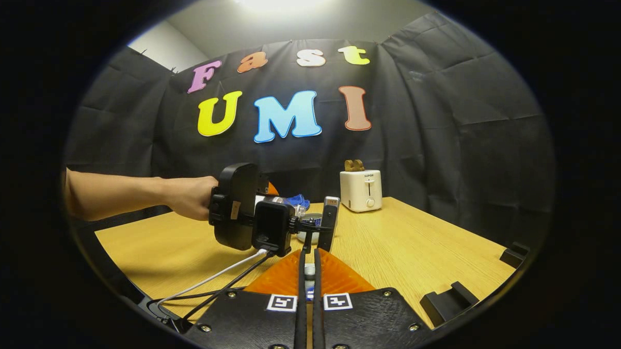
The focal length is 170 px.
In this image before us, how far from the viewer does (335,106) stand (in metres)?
0.802

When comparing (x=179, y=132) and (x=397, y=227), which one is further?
(x=179, y=132)

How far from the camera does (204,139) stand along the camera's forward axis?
769mm

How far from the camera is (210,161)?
779 millimetres

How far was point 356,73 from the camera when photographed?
81.6cm

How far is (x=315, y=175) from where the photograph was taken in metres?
0.799

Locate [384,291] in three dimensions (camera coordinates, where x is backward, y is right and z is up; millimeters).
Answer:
(-60, 40, -70)

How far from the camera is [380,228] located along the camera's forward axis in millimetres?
392

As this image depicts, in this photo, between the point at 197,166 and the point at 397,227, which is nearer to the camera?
the point at 397,227

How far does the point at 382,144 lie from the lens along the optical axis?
808mm

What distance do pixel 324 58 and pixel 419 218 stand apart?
1.121 meters

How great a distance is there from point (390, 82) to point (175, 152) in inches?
54.40

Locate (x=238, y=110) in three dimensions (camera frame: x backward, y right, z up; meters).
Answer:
(-0.792, -0.398, 0.409)

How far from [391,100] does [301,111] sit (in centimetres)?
52.2

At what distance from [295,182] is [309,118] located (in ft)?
1.224

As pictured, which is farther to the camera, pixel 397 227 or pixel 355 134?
pixel 355 134

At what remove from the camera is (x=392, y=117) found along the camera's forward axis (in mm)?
789
